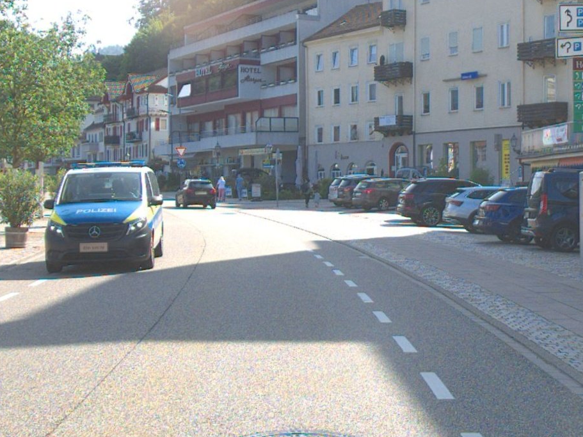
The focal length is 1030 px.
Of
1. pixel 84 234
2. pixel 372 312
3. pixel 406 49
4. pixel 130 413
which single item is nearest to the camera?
pixel 130 413

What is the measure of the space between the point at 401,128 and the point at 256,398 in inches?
2637

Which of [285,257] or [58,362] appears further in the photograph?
[285,257]

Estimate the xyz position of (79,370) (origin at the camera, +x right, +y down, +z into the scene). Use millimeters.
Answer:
(-1760, 1200, 8791)

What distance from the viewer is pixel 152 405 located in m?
7.36

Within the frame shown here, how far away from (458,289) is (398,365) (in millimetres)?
6684

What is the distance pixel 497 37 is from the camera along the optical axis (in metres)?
66.3

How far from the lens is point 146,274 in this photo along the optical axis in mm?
18414

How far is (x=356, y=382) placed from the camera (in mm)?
8160

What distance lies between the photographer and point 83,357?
938cm

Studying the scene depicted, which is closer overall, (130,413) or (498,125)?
(130,413)

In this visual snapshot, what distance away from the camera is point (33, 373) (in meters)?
8.75

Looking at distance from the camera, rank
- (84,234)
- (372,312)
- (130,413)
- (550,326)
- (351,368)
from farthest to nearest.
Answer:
(84,234)
(372,312)
(550,326)
(351,368)
(130,413)

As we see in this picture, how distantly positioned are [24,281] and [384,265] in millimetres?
6862

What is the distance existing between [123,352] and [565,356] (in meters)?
4.08

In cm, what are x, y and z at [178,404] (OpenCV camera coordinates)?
(-78, 123, 730)

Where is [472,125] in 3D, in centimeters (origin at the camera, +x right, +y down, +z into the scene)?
(1212, -592, 6838)

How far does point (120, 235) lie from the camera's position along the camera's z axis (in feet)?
62.9

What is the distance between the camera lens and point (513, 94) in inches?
2564

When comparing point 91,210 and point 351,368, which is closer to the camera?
point 351,368

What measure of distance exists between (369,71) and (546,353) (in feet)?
229

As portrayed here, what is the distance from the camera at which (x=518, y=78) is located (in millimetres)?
64815

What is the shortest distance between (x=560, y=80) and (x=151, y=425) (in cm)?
5829
